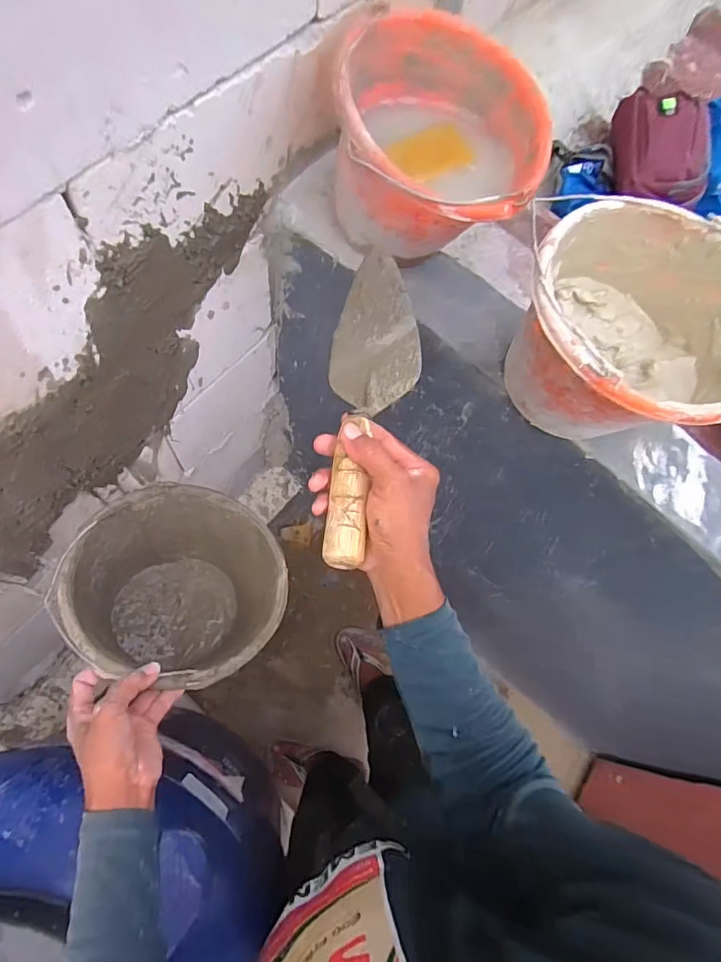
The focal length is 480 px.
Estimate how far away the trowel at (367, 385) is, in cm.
43.5
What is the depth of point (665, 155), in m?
0.663
